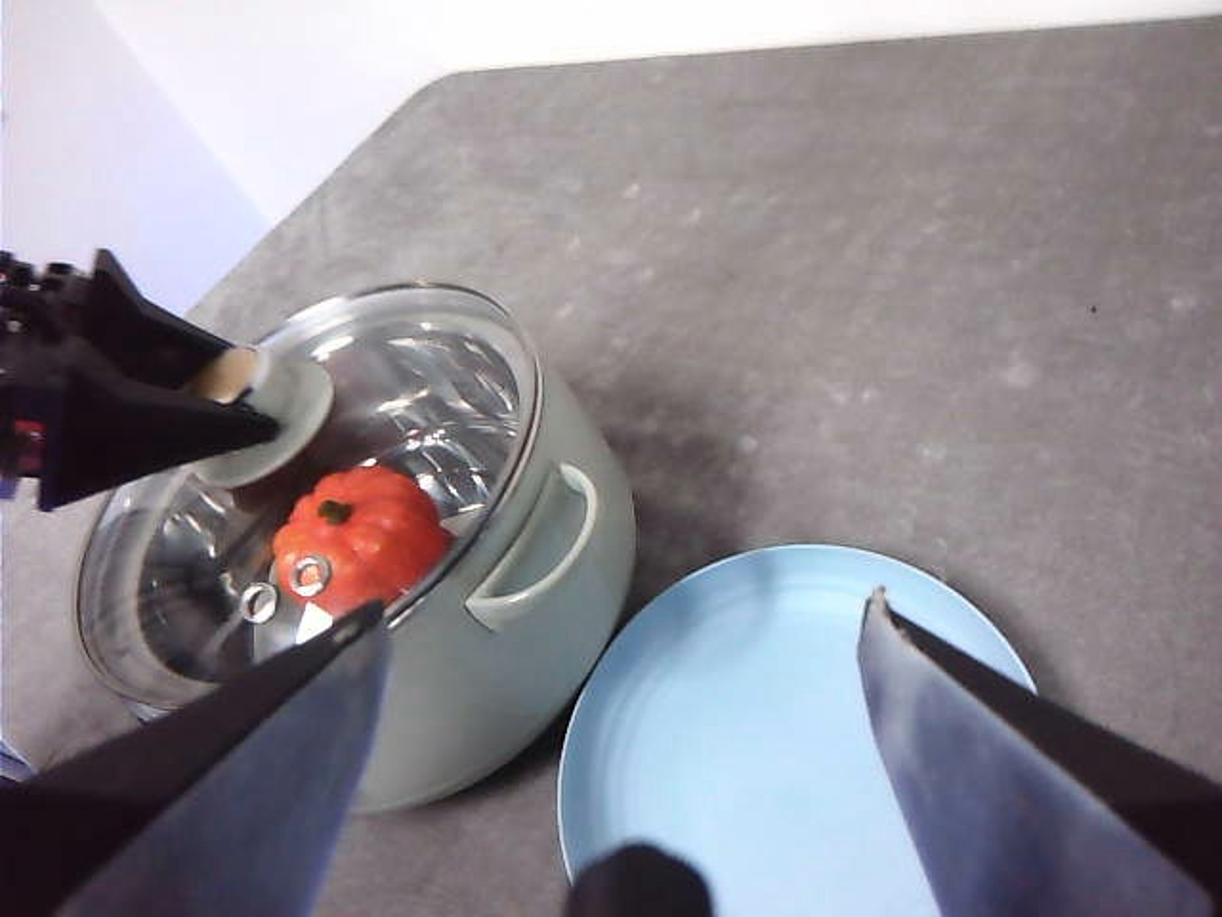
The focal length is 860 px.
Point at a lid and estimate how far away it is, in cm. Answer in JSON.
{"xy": [430, 367], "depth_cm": 47.8}
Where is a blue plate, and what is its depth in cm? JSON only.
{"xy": [718, 744], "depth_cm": 38.7}
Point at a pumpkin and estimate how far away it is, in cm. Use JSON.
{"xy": [363, 535], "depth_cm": 40.7}
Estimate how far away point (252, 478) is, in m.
0.358
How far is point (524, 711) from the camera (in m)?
0.385
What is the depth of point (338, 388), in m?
0.483
